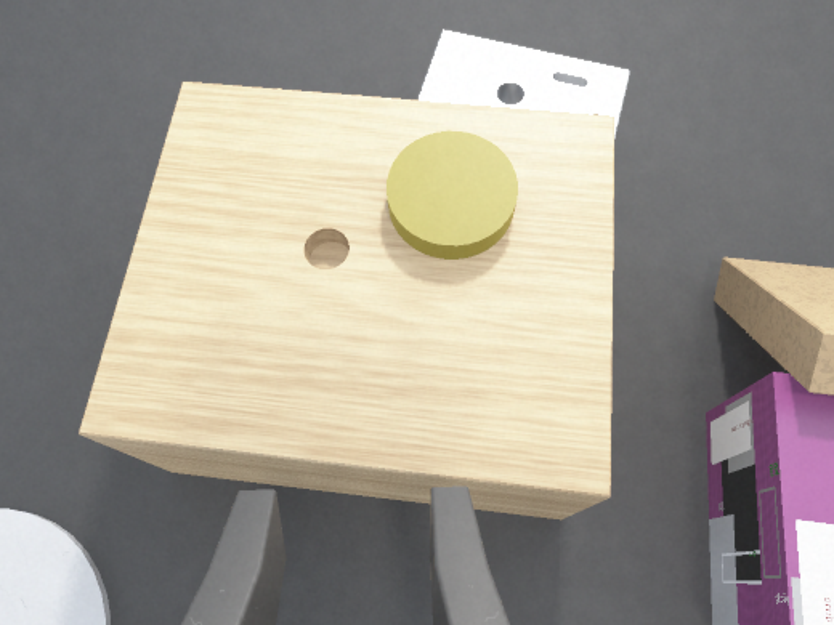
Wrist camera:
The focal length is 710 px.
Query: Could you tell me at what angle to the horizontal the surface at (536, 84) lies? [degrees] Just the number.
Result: 0
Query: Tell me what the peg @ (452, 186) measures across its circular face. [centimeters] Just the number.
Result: 3.6
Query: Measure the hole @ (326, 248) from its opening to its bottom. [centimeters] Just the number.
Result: 0.9
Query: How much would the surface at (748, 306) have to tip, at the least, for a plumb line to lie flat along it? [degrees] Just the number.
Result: 0
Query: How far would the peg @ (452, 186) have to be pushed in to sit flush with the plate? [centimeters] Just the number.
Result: 0.9
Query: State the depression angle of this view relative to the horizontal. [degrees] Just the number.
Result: 70
